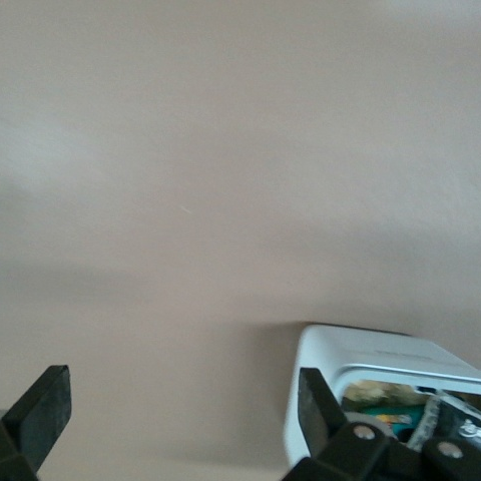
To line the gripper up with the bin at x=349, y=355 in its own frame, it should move 12.2 cm to the right and 3.8 cm down.
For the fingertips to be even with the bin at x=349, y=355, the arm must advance 14.1 cm.
